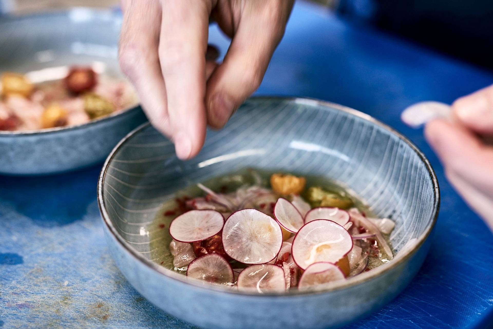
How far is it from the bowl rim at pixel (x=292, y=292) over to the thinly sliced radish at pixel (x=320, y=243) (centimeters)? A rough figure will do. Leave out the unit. 6
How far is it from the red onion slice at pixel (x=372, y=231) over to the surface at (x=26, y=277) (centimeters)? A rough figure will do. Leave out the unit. 19
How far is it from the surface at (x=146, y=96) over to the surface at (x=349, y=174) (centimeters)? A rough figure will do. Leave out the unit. 15
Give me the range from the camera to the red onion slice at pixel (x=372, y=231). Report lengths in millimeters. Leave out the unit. 320
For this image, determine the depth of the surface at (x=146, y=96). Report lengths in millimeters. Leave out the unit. 300
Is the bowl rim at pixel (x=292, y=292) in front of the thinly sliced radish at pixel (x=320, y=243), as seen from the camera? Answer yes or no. yes
